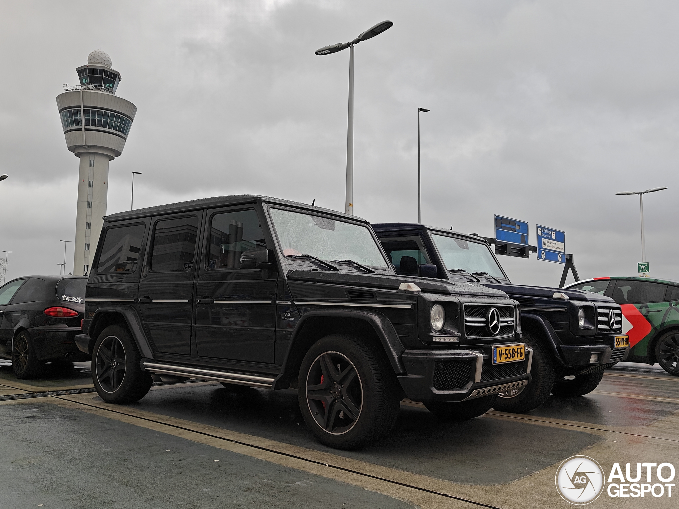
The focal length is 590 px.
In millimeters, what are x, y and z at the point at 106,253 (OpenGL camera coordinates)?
(-2840, 15, -7180)

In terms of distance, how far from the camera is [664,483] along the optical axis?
401 centimetres

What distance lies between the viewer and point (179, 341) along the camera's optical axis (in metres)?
6.02

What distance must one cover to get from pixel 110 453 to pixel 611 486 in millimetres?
3625

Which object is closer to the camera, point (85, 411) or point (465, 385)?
point (465, 385)

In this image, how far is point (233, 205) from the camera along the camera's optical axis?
582cm

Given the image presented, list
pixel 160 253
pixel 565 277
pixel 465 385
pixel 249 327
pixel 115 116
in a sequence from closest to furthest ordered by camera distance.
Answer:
1. pixel 465 385
2. pixel 249 327
3. pixel 160 253
4. pixel 565 277
5. pixel 115 116

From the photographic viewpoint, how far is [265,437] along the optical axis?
518 cm

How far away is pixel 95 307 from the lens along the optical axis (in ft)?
23.1

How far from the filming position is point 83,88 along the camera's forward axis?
7012 centimetres

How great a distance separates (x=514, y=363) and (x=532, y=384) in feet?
5.01

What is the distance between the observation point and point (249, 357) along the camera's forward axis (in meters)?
5.37

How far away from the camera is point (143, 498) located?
3531 millimetres

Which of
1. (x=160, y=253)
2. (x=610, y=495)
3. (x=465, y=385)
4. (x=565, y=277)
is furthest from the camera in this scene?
(x=565, y=277)

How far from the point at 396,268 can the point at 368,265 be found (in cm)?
131

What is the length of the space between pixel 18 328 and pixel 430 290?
22.4 feet

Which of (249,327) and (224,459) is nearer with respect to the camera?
(224,459)

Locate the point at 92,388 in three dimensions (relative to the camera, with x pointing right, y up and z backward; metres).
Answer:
(-3.31, -1.79, -7.89)

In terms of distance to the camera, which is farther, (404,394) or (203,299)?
(203,299)

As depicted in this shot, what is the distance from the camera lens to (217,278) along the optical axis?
575cm

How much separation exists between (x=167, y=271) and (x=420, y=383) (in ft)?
10.6

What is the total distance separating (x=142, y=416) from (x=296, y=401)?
1.96 meters

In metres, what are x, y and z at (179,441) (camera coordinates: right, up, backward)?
(-1.35, -1.57, -4.95)
